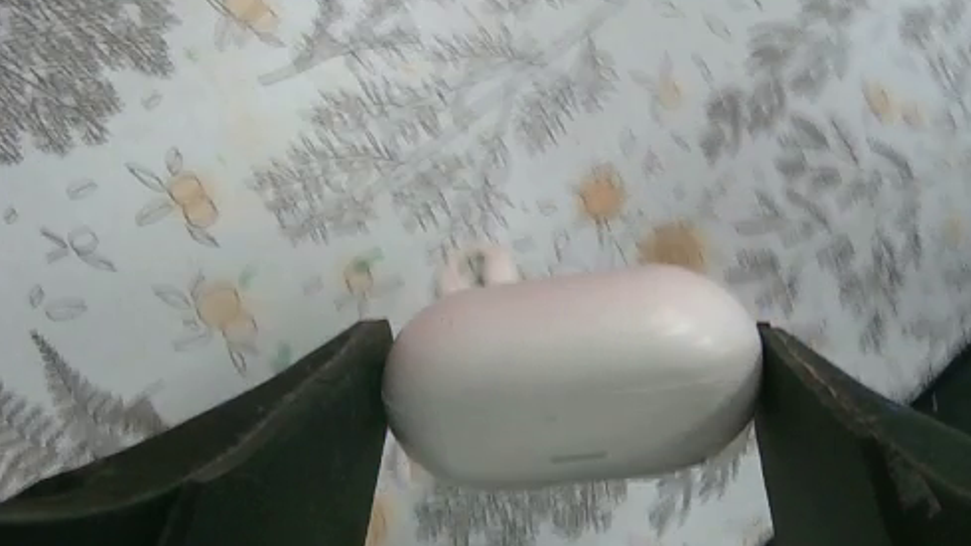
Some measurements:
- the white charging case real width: 3.5 cm
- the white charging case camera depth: 12.5 cm
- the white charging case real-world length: 6.3 cm
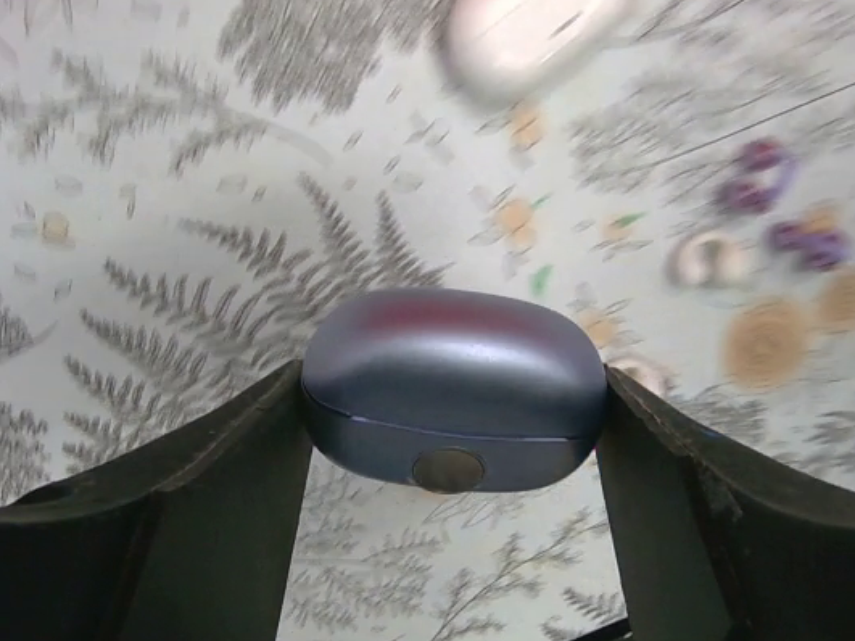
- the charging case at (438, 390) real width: 4.0 cm
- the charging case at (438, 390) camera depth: 11.6 cm
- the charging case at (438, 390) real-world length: 5.9 cm
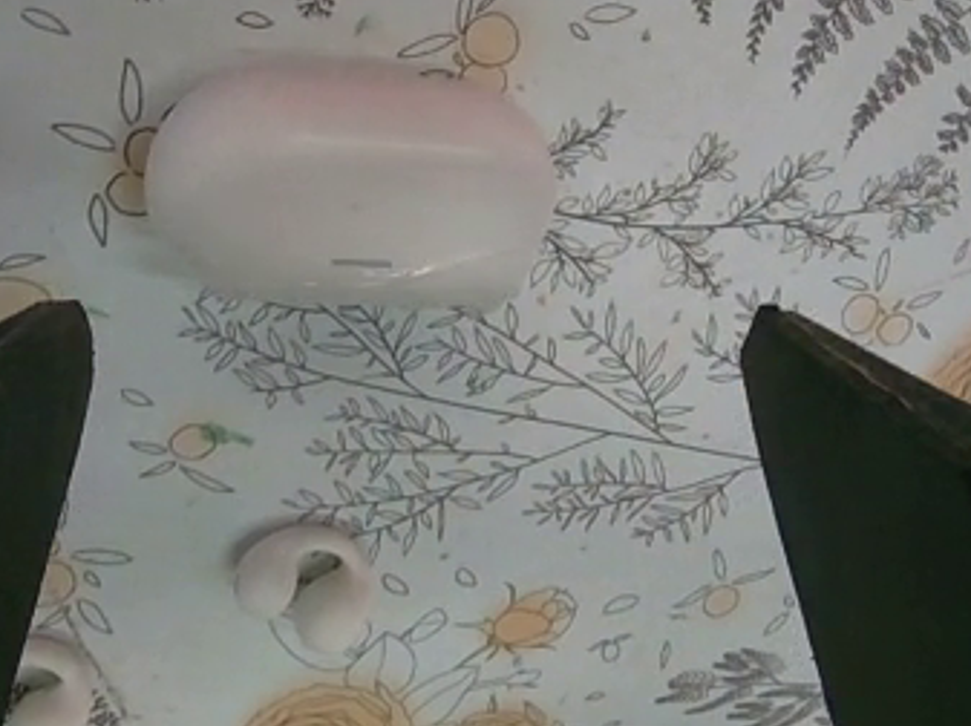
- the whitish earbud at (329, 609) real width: 2.7 cm
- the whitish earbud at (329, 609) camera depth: 22.3 cm
